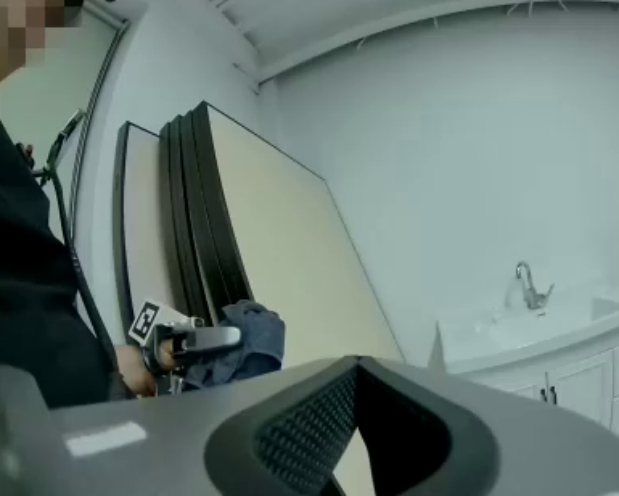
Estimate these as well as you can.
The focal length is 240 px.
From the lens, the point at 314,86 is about 166.3 centimetres away.
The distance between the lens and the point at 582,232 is 79.6 centimetres.
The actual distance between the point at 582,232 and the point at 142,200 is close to 201.1 centimetres.
